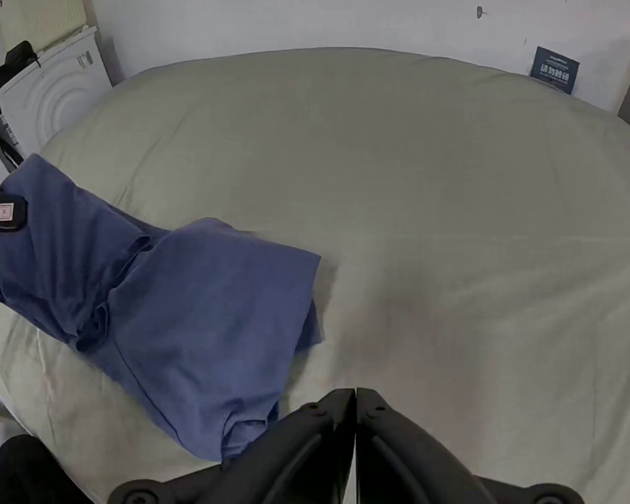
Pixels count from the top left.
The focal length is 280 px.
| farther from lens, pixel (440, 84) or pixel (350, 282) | Pixel (440, 84) |
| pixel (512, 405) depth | 0.160 m |
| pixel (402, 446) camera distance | 0.059 m |
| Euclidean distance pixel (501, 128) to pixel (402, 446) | 0.506 m |
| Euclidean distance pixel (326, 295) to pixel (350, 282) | 0.024 m |
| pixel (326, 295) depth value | 0.239 m |
